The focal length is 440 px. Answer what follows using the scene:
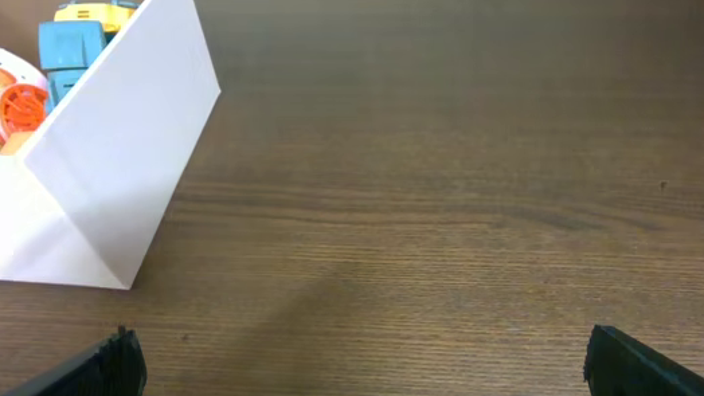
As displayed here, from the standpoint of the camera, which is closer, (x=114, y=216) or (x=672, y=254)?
(x=114, y=216)

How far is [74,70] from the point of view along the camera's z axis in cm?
26.2

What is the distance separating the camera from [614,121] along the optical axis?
331 millimetres

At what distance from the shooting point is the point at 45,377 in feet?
0.235

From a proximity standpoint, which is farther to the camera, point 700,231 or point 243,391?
point 700,231

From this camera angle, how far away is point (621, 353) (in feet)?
0.267

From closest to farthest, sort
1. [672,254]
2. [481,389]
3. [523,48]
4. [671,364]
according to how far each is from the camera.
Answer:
[671,364]
[481,389]
[672,254]
[523,48]

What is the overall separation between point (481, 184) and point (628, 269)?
3.83 inches

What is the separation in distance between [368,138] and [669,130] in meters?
0.227

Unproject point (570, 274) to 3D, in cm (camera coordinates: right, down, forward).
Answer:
(12.4, 4.3, 24.5)

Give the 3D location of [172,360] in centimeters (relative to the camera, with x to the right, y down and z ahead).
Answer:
(-8.9, 8.1, 21.7)

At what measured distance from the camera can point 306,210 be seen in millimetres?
278

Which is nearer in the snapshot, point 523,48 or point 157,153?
point 157,153

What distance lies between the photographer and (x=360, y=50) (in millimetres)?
401

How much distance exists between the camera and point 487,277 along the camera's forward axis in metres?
0.245

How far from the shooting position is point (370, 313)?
0.761ft

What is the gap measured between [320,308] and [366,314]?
2.5cm

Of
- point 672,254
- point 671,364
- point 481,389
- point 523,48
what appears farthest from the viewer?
point 523,48

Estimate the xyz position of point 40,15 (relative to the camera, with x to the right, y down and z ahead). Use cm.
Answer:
(-22.9, -13.5, 31.7)

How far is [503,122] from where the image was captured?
331 millimetres

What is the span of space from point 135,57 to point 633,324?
298 millimetres

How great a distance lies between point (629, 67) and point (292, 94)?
29.4 centimetres

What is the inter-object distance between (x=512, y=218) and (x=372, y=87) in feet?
0.530
